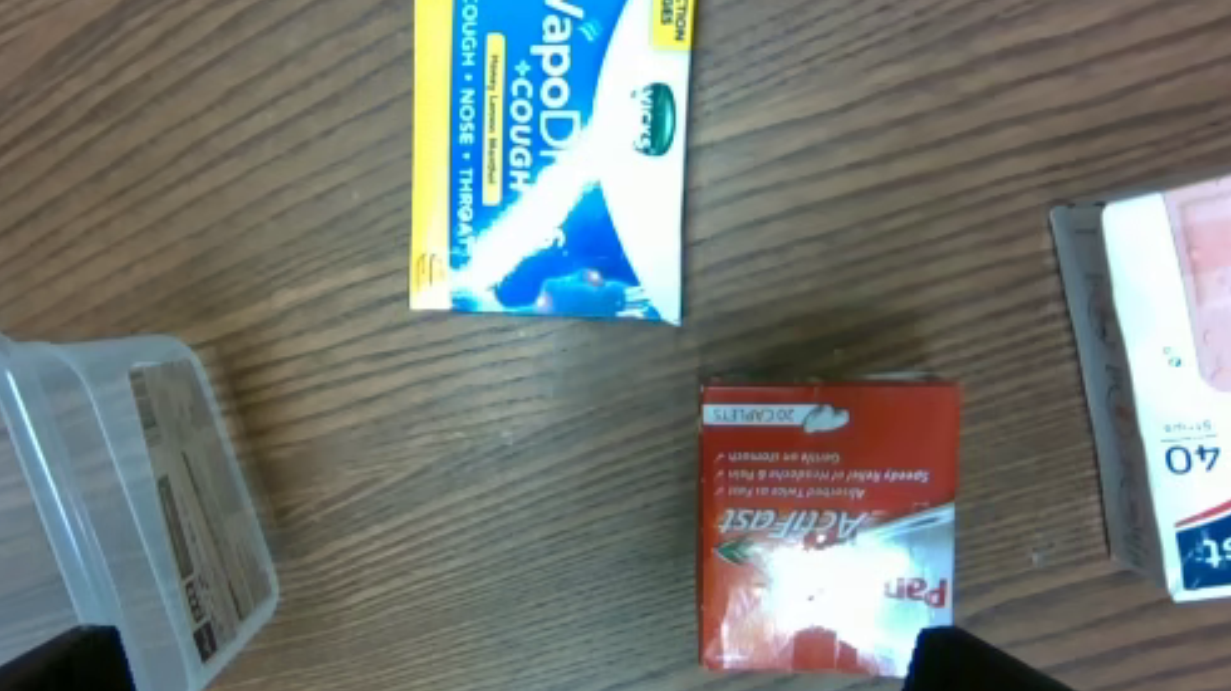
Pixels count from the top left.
From the viewpoint of this photo, the red box at (827,453) is 22.8 cm away.
The red box at (827,453) is approximately 6.8 cm in width.
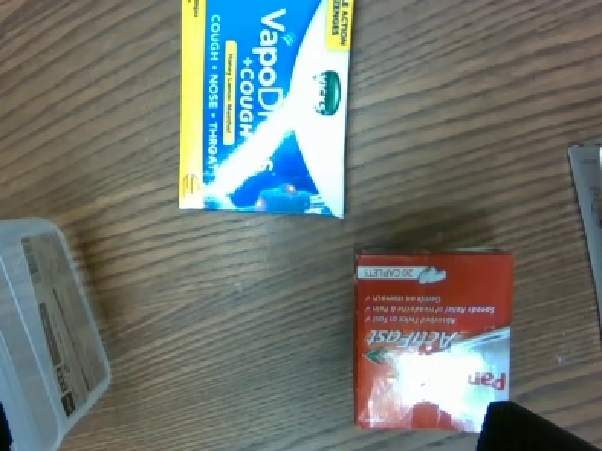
From the viewpoint of this photo, the red box at (433,297) is 22.8 cm away.
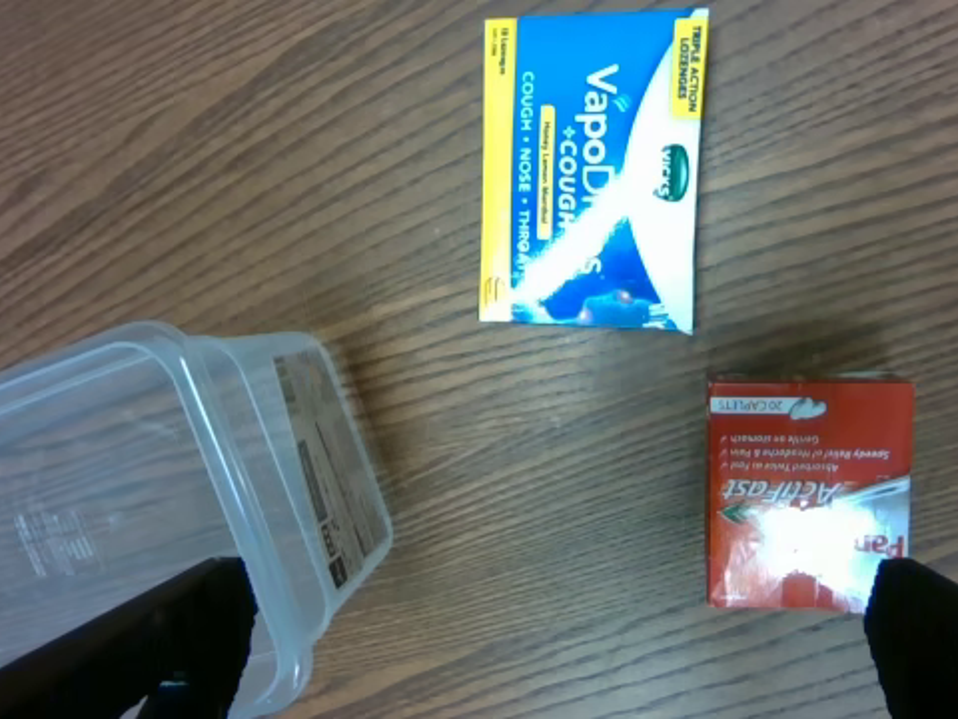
From the viewpoint of this photo, the red box at (807,438) is 23.0 cm away.
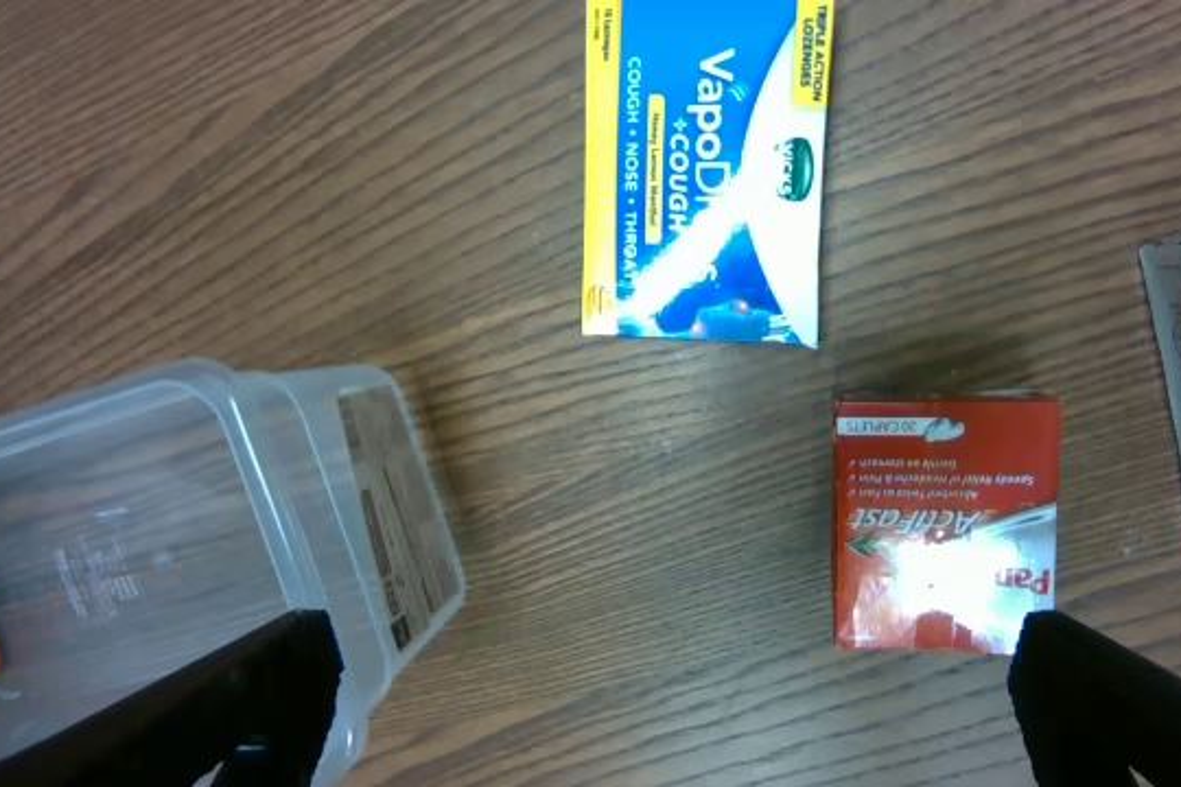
From the viewpoint of this photo, the red box at (945,460) is 22.8 cm away.
